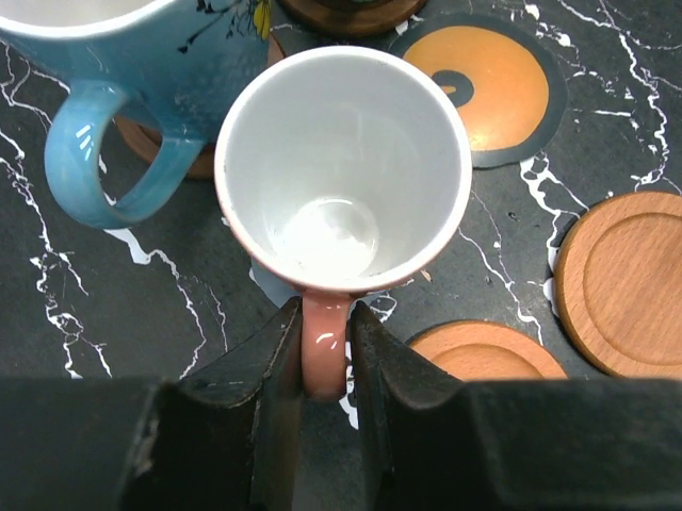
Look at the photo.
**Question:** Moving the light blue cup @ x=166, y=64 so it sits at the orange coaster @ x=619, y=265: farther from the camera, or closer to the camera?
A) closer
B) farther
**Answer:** B

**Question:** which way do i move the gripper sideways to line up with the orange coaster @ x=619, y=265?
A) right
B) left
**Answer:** A

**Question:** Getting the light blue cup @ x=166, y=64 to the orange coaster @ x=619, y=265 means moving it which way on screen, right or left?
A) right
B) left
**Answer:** A

